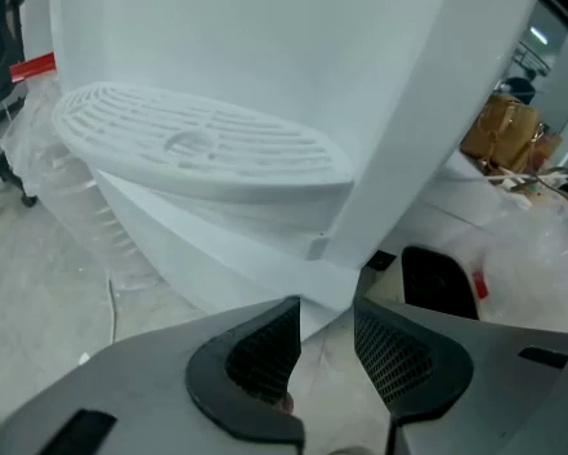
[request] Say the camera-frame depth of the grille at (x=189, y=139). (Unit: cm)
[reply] 8.6 centimetres
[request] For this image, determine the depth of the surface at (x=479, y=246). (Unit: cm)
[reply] 30.3 centimetres
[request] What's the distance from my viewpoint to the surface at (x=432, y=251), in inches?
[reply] 13.7 inches
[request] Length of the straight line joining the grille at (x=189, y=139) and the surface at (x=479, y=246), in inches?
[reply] 20.9 inches
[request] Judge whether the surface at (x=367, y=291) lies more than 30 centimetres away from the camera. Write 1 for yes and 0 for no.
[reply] 1
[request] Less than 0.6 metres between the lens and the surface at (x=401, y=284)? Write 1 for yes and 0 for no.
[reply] 1
